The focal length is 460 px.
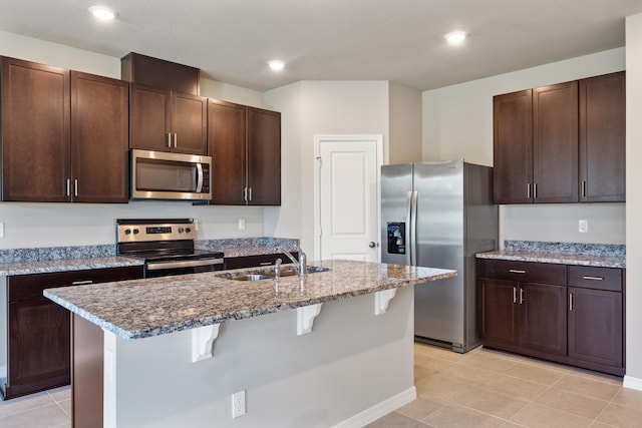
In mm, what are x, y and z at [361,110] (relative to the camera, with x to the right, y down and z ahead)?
(421, -1072, 4738)

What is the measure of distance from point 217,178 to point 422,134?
2404mm

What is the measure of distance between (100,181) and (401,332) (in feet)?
8.52

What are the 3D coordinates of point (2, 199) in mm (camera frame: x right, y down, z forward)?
(-2236, -99, 3207)

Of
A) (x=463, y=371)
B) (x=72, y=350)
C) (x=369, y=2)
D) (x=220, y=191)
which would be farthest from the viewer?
(x=220, y=191)

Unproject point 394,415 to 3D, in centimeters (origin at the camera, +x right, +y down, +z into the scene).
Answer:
(45, 123, 280)

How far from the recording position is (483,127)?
4.74 metres

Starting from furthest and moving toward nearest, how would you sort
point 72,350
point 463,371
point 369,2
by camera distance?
point 463,371 → point 369,2 → point 72,350

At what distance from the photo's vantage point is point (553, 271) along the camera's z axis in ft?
12.1

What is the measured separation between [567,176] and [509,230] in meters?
0.86

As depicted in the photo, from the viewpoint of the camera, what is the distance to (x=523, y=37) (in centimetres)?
360

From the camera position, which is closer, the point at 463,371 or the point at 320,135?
the point at 463,371

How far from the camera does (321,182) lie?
4.74 m

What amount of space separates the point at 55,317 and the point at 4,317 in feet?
1.75

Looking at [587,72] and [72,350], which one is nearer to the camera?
[72,350]

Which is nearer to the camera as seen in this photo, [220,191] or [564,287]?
[564,287]

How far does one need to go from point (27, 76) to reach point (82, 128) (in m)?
0.50

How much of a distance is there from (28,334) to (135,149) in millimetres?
1579

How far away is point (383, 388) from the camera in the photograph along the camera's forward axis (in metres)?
2.82

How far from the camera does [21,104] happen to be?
3.27 metres

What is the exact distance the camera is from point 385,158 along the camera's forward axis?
4703 millimetres

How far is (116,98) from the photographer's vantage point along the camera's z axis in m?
3.74

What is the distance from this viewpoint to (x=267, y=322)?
2.18 metres
